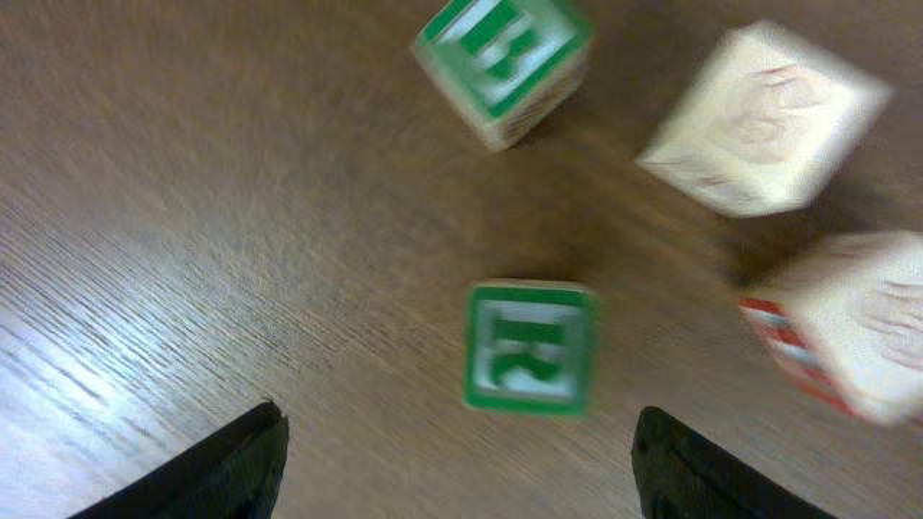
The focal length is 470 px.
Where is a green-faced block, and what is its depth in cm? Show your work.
Location: (530, 316)
Opposite edges: (527, 413), (532, 281)
Apparent span = √((532 - 527)² + (413 - 281)²) = 132 px
True span ≈ 3.1 cm
Distance = focal length · true span / apparent span = 470 · 3.1 / 132 = 11.0 cm
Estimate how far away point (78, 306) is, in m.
0.168
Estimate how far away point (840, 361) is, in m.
0.099
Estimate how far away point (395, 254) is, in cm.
14.8
